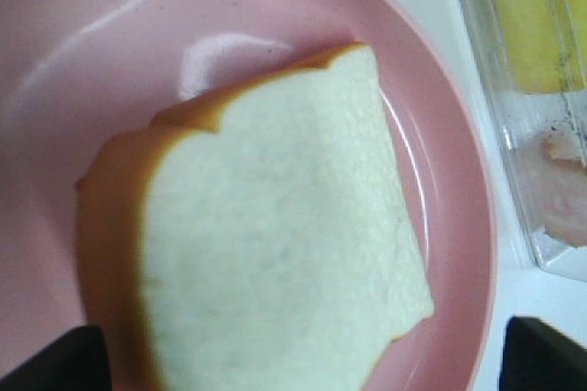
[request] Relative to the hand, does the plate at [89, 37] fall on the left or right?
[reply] left
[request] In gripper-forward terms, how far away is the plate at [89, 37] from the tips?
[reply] 8.0 cm
